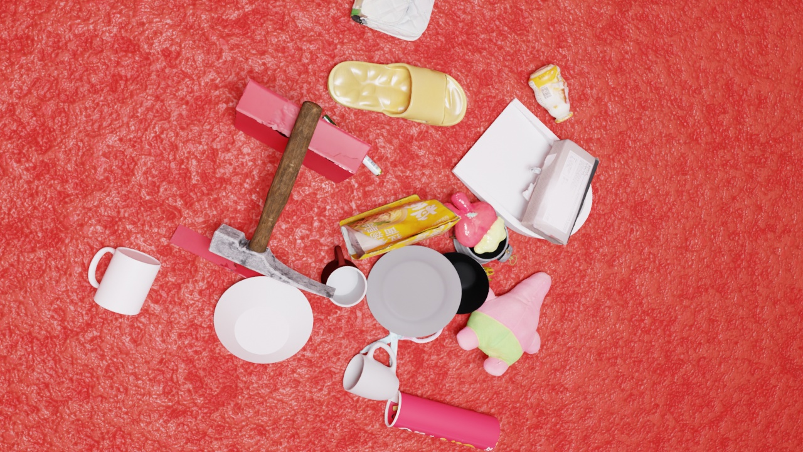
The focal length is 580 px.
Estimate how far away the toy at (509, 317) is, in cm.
112.8
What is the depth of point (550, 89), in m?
1.07
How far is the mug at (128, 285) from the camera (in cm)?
96.0
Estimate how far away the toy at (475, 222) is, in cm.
105.3
